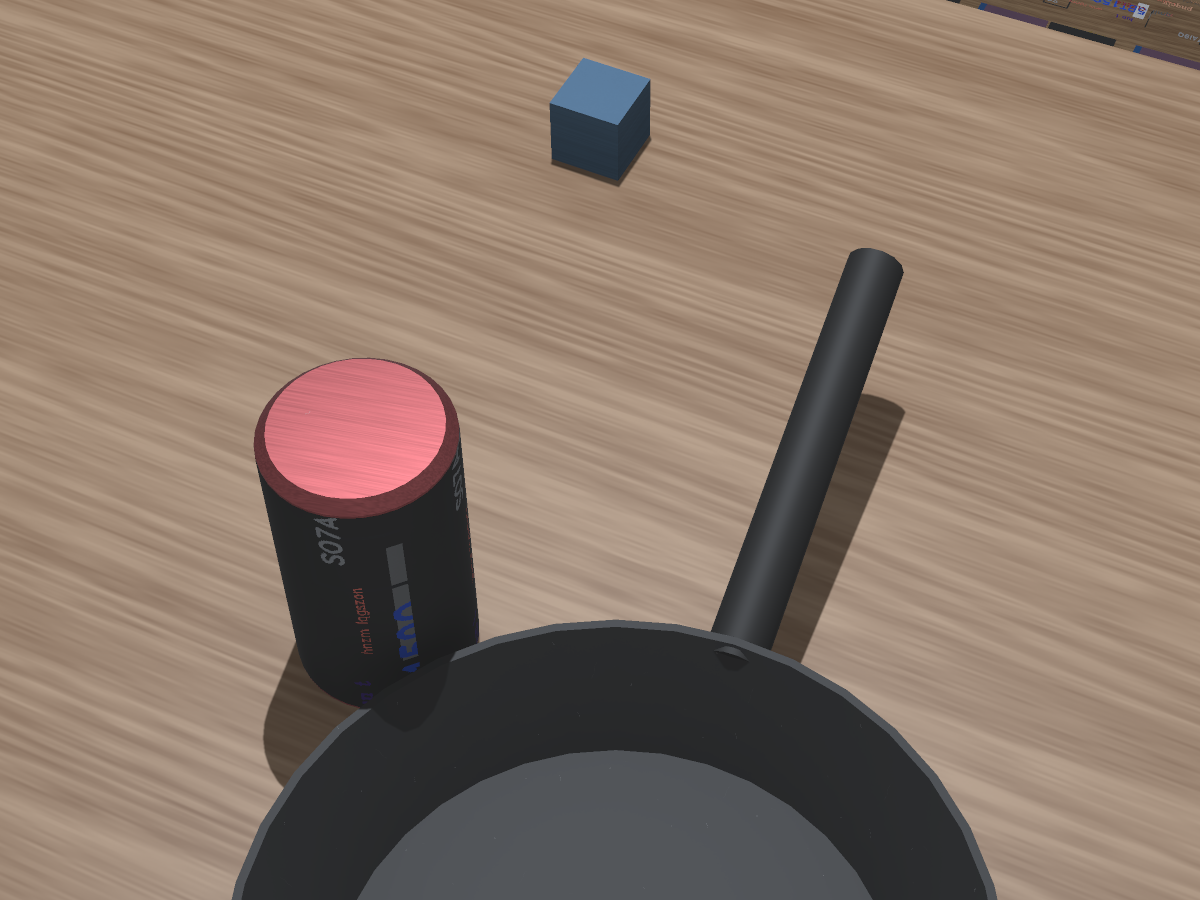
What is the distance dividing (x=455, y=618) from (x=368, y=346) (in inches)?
6.80

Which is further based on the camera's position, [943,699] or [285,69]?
[285,69]

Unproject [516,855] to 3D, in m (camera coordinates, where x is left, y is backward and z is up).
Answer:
(0.028, -0.700, -0.136)

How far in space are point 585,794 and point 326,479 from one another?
5.88 inches

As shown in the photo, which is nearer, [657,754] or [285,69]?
[657,754]

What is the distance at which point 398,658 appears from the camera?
712 millimetres

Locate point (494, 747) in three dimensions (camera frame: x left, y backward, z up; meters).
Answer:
(0.036, -0.716, -0.102)

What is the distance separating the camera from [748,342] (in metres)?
0.85

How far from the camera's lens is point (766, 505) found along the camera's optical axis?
731mm

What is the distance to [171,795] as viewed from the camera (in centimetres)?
72.0

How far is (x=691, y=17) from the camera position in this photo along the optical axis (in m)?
0.98

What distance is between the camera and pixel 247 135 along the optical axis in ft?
3.05

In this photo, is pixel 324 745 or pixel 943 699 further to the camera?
pixel 943 699

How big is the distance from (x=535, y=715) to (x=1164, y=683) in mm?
226

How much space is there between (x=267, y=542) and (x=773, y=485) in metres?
0.20

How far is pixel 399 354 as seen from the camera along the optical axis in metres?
0.85

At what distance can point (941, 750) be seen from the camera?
2.390ft
